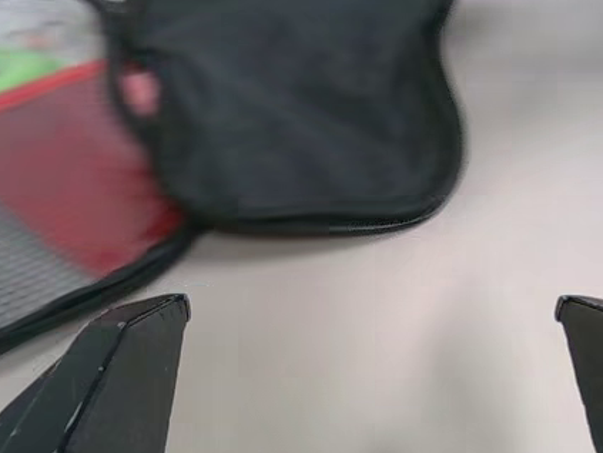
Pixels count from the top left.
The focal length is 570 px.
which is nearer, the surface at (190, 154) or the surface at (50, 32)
surface at (190, 154)
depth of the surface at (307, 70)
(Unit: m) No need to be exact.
0.24
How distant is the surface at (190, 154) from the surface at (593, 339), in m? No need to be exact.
0.16
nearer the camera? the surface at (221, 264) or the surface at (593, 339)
surface at (593, 339)
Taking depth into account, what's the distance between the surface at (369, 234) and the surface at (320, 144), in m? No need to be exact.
0.04
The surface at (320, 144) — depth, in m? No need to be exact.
0.21
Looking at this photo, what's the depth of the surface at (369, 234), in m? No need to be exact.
0.18
